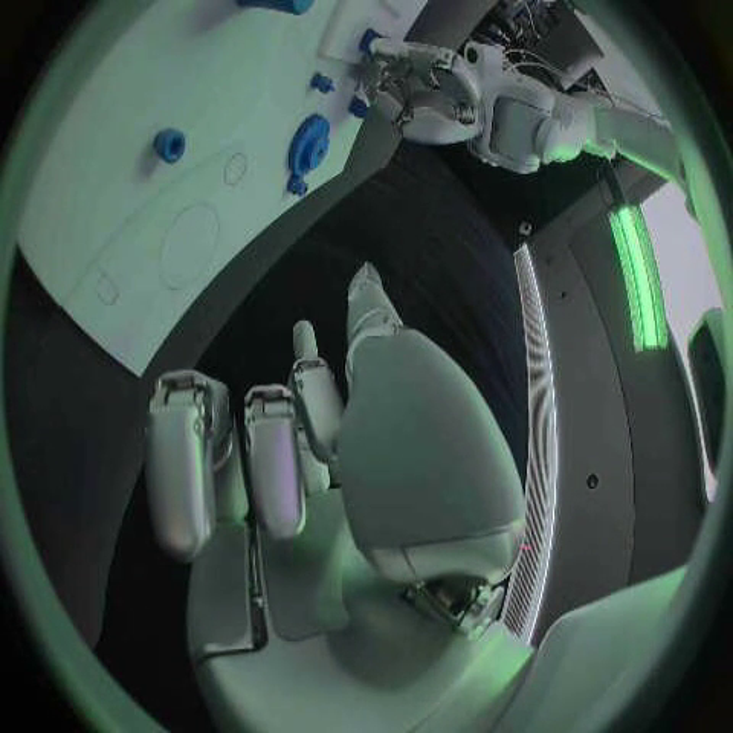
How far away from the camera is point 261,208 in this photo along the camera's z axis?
19.0 centimetres

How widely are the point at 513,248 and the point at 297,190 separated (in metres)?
3.049

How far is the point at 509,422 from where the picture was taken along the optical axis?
3.215ft

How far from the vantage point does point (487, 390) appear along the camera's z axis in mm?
956

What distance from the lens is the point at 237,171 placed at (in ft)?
0.400

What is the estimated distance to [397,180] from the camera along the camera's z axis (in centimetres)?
119.5

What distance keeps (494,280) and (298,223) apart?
1.644 metres

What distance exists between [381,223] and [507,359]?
1041mm

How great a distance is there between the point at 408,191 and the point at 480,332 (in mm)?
897

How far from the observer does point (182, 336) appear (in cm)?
17.5

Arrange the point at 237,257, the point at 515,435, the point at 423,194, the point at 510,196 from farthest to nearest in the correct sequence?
the point at 510,196, the point at 423,194, the point at 515,435, the point at 237,257

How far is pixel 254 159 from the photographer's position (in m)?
0.130

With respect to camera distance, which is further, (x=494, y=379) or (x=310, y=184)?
(x=494, y=379)

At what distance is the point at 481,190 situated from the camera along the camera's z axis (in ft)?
6.368

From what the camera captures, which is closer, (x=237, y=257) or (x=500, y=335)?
(x=237, y=257)

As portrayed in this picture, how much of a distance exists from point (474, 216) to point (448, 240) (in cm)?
91.4

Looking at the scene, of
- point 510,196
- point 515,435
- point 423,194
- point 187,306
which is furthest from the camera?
point 510,196

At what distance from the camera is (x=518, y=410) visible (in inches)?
41.64

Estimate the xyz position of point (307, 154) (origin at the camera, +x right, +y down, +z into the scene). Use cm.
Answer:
(-5.8, -18.2, 17.2)

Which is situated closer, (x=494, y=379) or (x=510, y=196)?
(x=494, y=379)

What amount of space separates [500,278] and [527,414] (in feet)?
3.150

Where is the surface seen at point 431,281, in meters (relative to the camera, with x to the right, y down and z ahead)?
(0.360, -0.348, 0.984)

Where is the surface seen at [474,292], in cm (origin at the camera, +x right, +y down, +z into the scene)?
(72.5, -38.0, 117.0)
